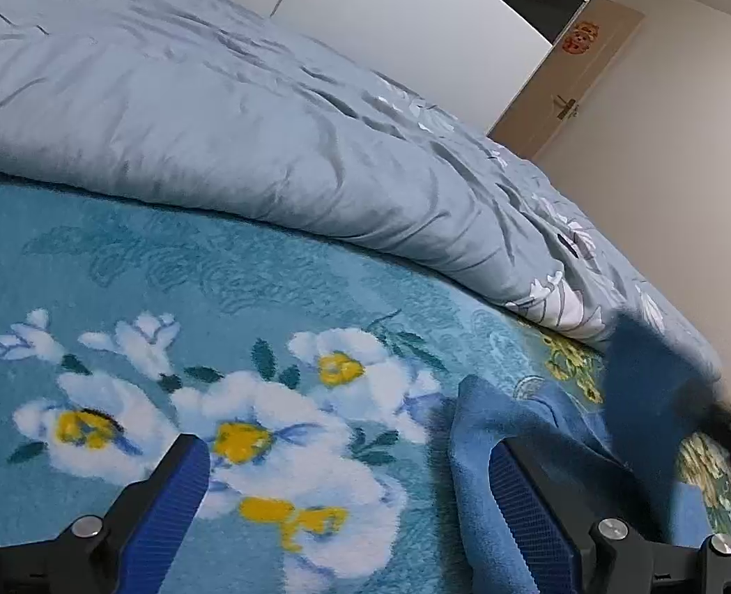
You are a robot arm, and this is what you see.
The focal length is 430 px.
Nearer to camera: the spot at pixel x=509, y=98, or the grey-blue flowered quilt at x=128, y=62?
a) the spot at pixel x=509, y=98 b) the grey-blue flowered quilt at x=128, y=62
b)
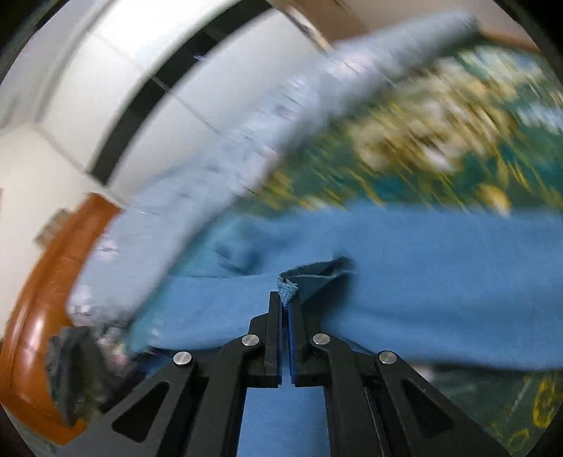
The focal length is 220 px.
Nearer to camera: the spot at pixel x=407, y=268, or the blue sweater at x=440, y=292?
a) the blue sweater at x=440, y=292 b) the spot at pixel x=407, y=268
a)
